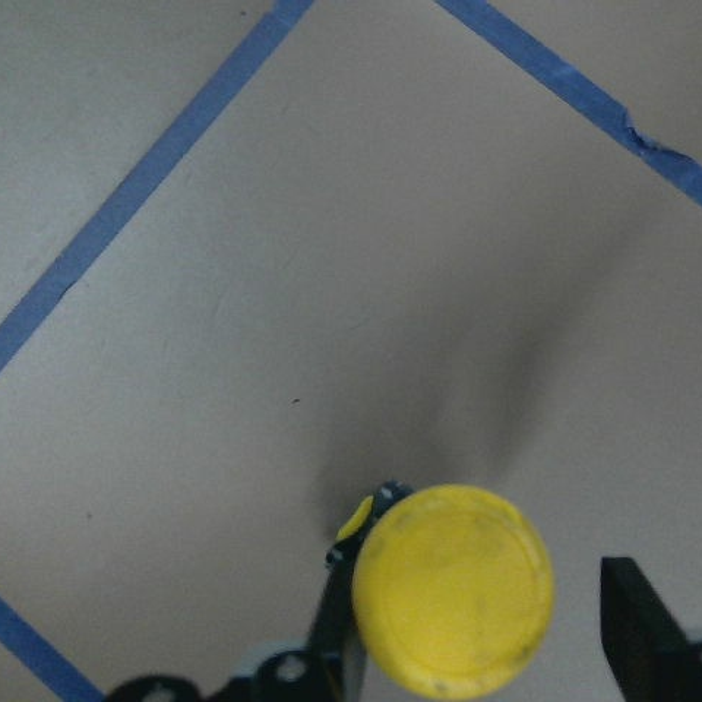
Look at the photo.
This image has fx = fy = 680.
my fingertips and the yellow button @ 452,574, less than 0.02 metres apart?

no

